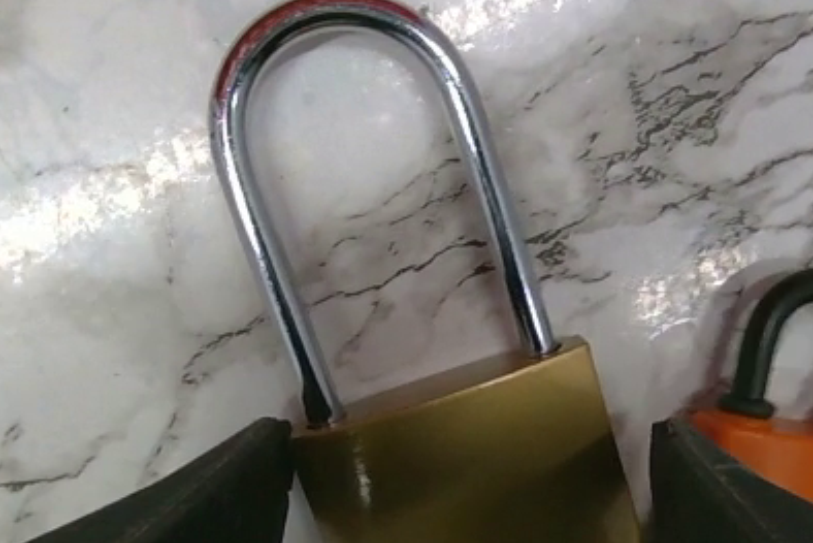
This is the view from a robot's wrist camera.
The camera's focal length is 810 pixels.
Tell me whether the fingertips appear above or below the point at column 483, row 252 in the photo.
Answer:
below
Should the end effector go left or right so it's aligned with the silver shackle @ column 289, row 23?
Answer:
left
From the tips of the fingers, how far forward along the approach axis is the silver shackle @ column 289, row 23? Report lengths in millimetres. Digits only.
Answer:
46
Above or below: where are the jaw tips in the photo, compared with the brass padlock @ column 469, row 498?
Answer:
above
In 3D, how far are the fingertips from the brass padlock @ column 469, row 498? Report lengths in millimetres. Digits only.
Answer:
12
